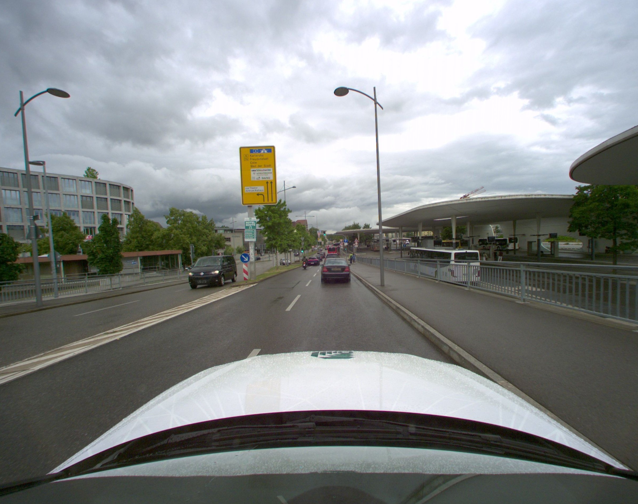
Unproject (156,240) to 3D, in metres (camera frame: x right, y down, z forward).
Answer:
(-27.14, -1.96, 44.35)

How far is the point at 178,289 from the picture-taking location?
51.2 ft

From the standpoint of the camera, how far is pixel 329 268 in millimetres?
13852

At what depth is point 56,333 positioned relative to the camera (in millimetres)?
6279

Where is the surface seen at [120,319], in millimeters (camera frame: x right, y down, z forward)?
(-5625, 1889, 7524)

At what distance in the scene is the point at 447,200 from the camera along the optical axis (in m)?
25.1

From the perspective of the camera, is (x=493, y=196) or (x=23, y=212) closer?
(x=493, y=196)

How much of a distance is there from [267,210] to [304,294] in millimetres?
18351

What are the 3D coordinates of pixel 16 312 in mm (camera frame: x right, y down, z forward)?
(-10934, 2165, 9746)

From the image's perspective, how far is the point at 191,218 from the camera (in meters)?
47.0

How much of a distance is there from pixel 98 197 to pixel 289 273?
225 feet

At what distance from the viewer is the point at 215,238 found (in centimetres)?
5306

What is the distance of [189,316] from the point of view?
23.2ft

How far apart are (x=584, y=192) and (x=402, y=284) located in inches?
978

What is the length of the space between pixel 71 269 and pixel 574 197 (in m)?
56.3

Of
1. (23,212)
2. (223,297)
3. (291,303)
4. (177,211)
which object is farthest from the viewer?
(23,212)

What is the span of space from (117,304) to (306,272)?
1457 centimetres

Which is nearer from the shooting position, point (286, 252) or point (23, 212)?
point (286, 252)

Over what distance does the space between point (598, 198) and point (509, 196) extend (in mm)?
6994

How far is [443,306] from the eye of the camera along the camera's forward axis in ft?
20.4

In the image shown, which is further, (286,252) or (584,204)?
(286,252)

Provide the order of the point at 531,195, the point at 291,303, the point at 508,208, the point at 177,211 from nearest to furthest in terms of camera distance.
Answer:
the point at 291,303 < the point at 531,195 < the point at 508,208 < the point at 177,211

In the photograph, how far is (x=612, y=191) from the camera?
20.3m
